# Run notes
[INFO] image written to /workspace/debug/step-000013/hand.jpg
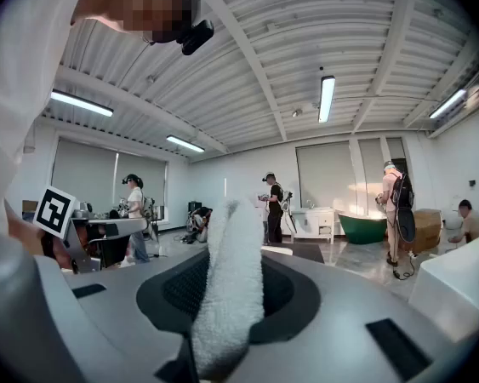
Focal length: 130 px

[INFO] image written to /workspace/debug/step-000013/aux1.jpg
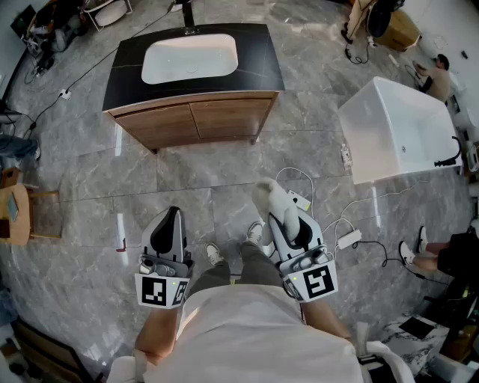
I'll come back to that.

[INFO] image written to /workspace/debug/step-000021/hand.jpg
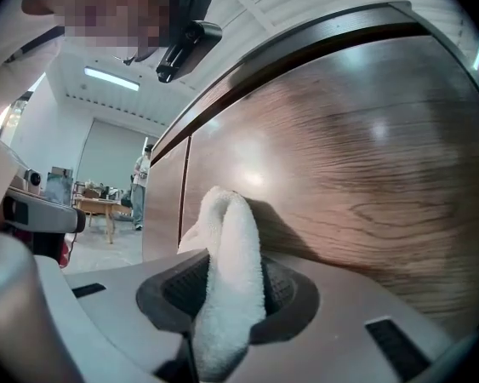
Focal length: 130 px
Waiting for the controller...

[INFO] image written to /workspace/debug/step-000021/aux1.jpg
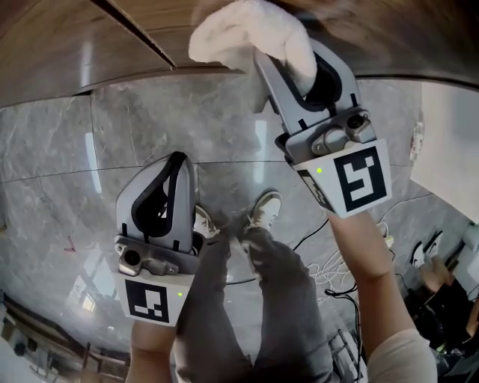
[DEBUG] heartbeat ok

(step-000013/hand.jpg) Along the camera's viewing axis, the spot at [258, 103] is 2.2 m out.
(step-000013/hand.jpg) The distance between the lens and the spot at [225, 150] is 4.1 m.
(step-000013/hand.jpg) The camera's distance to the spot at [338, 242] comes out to 2.6 m.
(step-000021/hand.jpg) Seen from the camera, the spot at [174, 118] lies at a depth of 3.2 m.
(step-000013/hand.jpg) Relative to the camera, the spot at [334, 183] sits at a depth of 3.1 m.
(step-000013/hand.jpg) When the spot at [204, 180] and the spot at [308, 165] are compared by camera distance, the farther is the spot at [204, 180].
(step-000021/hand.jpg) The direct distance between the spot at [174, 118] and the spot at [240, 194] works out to 4.2 m.
